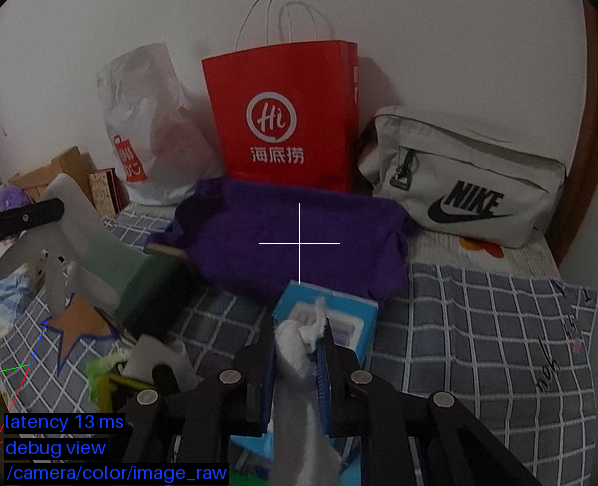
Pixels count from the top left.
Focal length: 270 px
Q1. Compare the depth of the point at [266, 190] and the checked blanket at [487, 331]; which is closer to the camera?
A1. The checked blanket at [487, 331].

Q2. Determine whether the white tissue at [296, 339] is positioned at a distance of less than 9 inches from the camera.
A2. Yes.

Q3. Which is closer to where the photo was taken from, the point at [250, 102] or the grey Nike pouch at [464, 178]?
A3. The grey Nike pouch at [464, 178].

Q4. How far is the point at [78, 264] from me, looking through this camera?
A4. 6.4 inches.

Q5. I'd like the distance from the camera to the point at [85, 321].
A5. 11.7 inches.

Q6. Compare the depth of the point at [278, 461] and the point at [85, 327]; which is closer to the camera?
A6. The point at [278, 461].

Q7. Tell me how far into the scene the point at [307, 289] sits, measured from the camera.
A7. 9.9 inches.

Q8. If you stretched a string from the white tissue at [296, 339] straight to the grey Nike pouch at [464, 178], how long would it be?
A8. 13.8 inches.

